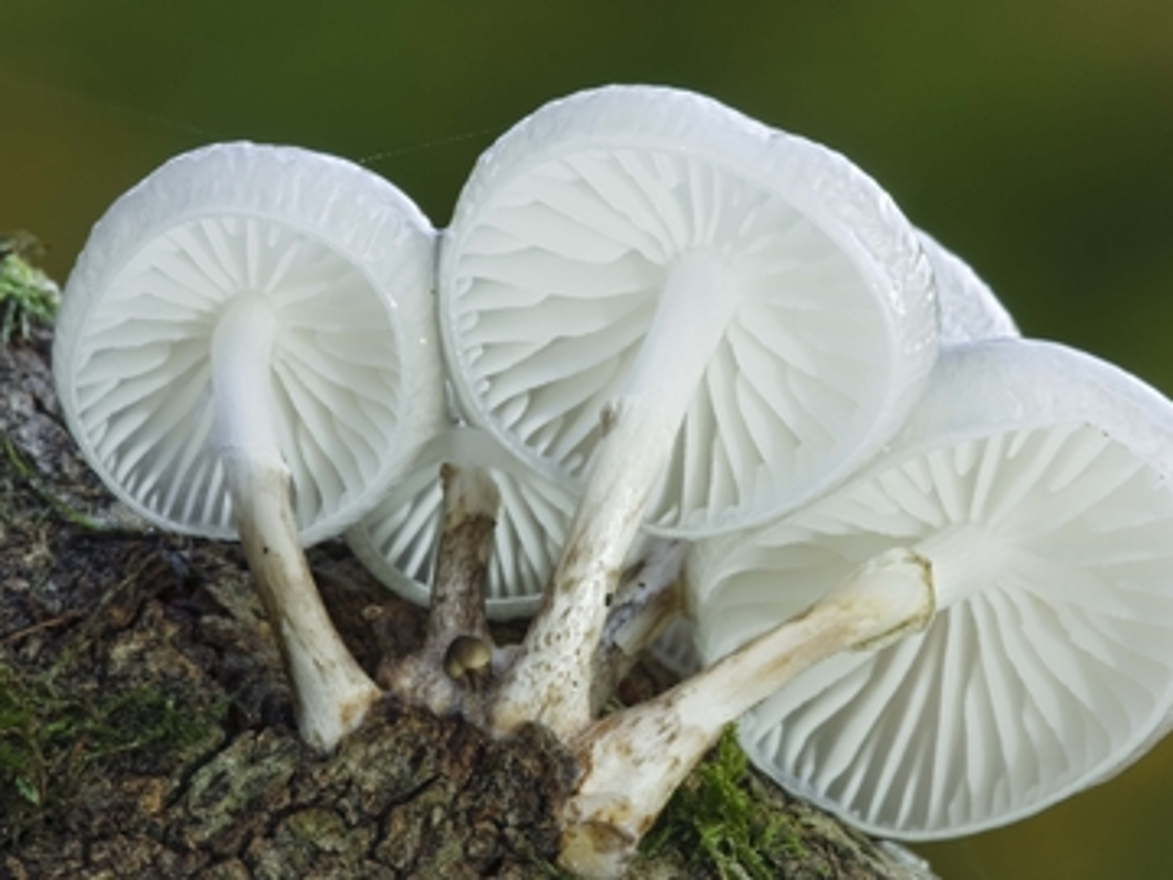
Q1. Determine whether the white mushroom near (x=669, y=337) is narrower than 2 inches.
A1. Yes

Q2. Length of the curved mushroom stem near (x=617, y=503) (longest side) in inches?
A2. 1.6

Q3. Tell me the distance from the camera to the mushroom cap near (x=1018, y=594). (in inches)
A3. 7.3

